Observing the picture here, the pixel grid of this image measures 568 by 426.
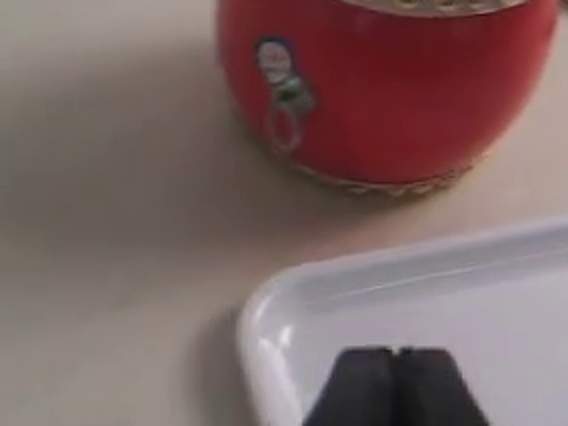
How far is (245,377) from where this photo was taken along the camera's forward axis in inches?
12.96

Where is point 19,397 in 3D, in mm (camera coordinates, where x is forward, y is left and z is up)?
(327, 82, -57)

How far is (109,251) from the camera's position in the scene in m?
0.372

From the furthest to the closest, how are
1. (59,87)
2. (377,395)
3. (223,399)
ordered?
1. (59,87)
2. (223,399)
3. (377,395)

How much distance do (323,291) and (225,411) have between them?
5.6 cm

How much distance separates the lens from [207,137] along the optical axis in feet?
1.383

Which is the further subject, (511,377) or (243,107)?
(243,107)

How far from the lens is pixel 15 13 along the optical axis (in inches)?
18.57

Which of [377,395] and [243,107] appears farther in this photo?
[243,107]

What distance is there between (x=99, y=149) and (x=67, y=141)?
1.4 centimetres

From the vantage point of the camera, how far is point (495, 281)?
373mm

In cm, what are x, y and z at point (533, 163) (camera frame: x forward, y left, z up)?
(42.7, -11.0, 2.2)

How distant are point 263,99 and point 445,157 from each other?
0.074 meters

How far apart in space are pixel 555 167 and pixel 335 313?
0.136m

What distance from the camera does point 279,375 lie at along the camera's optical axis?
33.2 cm

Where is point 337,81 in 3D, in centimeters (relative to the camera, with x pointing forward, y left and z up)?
(35.1, -1.9, 4.7)

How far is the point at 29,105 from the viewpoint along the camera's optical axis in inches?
16.77

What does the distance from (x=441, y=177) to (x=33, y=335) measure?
0.164 m

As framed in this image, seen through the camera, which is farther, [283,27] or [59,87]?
[59,87]

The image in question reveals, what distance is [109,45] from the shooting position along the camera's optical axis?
1.511ft

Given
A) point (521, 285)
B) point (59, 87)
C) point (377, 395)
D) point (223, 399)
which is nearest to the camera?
point (377, 395)

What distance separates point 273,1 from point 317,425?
27.4 centimetres

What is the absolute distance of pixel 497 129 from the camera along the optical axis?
0.385m
